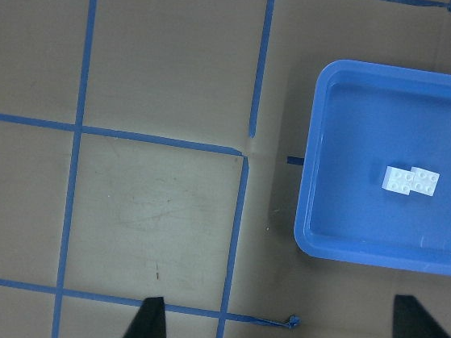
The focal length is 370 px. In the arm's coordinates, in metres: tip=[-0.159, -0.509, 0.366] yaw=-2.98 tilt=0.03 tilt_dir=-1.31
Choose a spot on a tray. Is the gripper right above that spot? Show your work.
Tray: at (380, 116)
Where the gripper would land: (262, 186)
Gap right in the image ≈ 0.166 m
Gap up in the image ≈ 0.097 m
Image right, in the arm's axes = (cos(yaw), sin(yaw)) = (cos(-2.98), sin(-2.98)) = (-0.987, -0.161)
Image up, in the arm's axes = (-sin(yaw), cos(yaw)) = (0.161, -0.987)
Move = gap right · image right + gap up · image up = 0.166 · (-0.987, -0.161) + 0.097 · (0.161, -0.987) = (-0.148, -0.122) m
Goal = tip + move = (-0.159, -0.509) + (-0.148, -0.122) = (-0.307, -0.631) m
Length of the move = √((-0.148)² + (-0.122)²) = 0.192 m
Lined up (within 0.02 m)? 0.192 ≥ 0.02, so no
